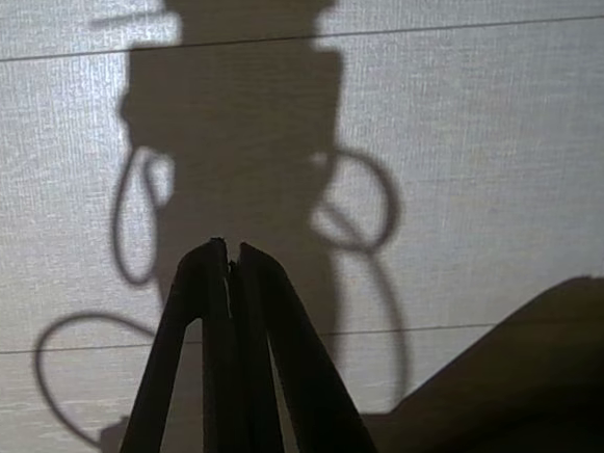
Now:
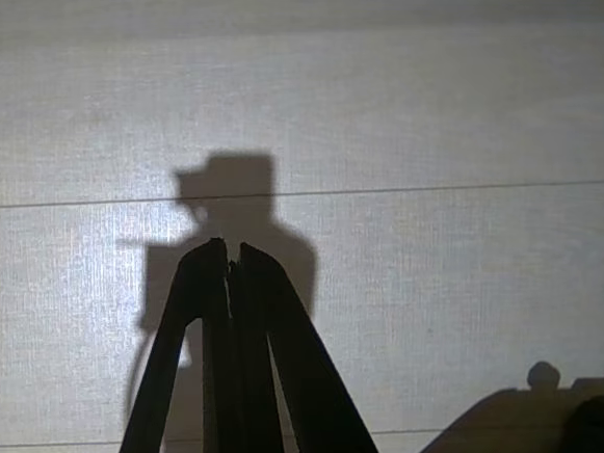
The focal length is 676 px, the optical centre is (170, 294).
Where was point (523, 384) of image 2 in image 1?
[600, 271]
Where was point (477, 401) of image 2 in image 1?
[542, 291]
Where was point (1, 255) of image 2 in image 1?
out of view
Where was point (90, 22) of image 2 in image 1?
out of view
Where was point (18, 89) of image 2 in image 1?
out of view
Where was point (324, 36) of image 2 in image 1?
out of view
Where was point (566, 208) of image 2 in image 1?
out of view
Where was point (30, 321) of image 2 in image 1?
out of view
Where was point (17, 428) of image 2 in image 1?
out of view
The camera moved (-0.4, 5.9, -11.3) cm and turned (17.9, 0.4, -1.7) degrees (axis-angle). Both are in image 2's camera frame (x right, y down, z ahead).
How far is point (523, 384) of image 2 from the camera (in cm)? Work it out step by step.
In image 1: (600, 271)
Lens distortion: small
Corrected for the turn = (600, 271) rotated by (-17.9, -0.4, 1.7) degrees = (609, 500)
Shift in y = 500 - 384 = 116 px
Pixels from centre = 500 - 294 = 206 px
Depth = (focal length * move down - pixels from centre * move ahead) / shift = (676 * 5.9 - 206 * (-11.3)) / 116 = (3988.4 - (-2327.8)) / 116 = 6316.2 / 116 = 54.4 cm
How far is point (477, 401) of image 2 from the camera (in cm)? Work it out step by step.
In image 1: (542, 291)
Lens distortion: small
Corrected for the turn = (542, 291) rotated by (-17.9, -0.4, 1.7) degrees = (552, 520)
Shift in y = 520 - 401 = 119 px
Pixels from centre = 520 - 294 = 226 px
Depth = (focal length * move down - pixels from centre * move ahead) / shift = (676 * 5.9 - 226 * (-11.3)) / 119 = (3988.4 - (-2553.8)) / 119 = 6542.2 / 119 = 55.0 cm
